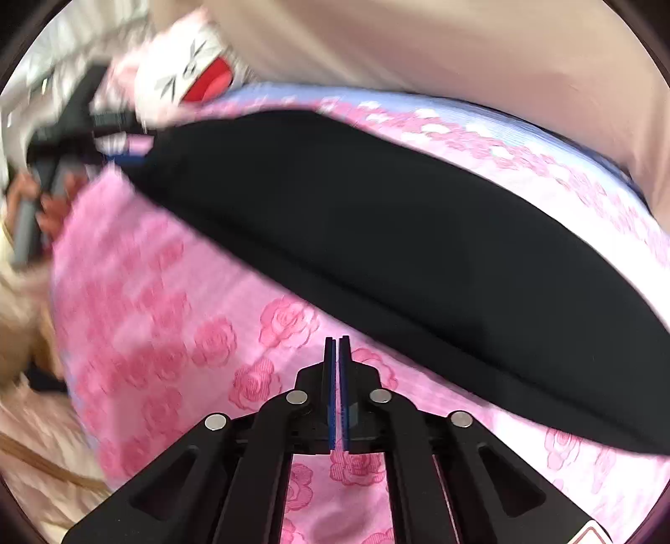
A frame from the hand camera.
pants pixel: (377, 234)
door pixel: Not in view
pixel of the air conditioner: Not in view
the pink cover at pixel (168, 314) vs the spot at pixel (288, 85) closest: The pink cover at pixel (168, 314)
